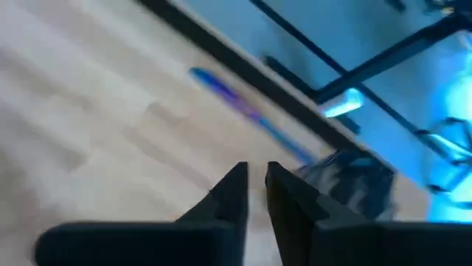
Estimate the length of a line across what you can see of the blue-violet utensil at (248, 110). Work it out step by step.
Physical size ≈ 20.4 cm
Endpoints: (193, 67), (313, 162)
Size in the image = √((313 − 193)² + (162 − 67)²) = 153 px
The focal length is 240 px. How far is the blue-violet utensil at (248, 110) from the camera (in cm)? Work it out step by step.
Depth = focal length × physical size ÷ size in the image = 240 × 20.4 ÷ 153 = 32.0 cm
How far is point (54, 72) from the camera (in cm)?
23.8
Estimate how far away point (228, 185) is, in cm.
7.9
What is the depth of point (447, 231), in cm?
3.5
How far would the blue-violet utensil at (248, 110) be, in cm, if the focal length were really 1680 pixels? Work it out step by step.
Depth = focal length × physical size ÷ size in the image = 1680 × 20.4 ÷ 153 = 224.0 cm
